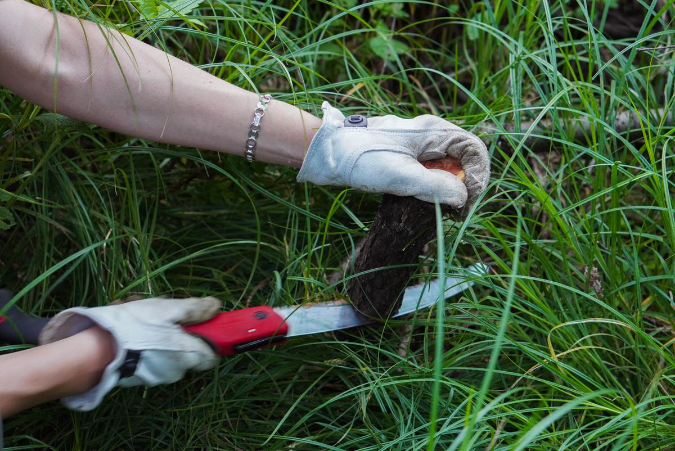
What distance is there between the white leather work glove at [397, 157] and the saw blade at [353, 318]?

182 millimeters

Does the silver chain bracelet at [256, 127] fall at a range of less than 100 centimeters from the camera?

yes

